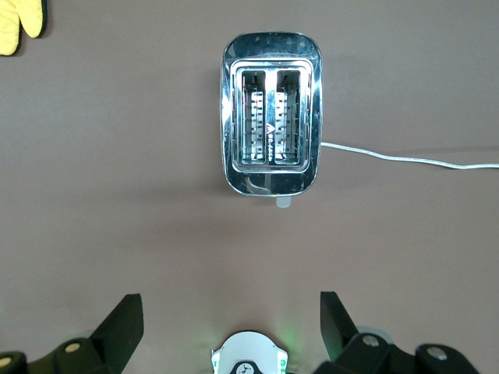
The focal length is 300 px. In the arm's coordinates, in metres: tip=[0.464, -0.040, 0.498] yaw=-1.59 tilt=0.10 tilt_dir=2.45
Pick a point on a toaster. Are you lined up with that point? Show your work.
Toaster: at (270, 113)
Spot straight below the gripper: (255, 186)
Gap right in the image ≈ 0.025 m
Gap up in the image ≈ 0.112 m
Image right, in the arm's axes = (cos(yaw), sin(yaw)) = (cos(-1.59), sin(-1.59)) = (-0.019, -1.000)
Image up, in the arm's axes = (-sin(yaw), cos(yaw)) = (1.000, -0.019)
Move = gap right × image right + gap up × image up = 0.025 × (-0.019, -1.000) + 0.112 × (1.000, -0.019) = (0.112, -0.027) m
Goal = tip + move = (0.464, -0.040) + (0.112, -0.027) = (0.576, -0.067) m
Distance to move = √(0.112² + (-0.027)²) = 0.115 m
Lined up (within 0.02 m)? 0.115 ≥ 0.02, so no
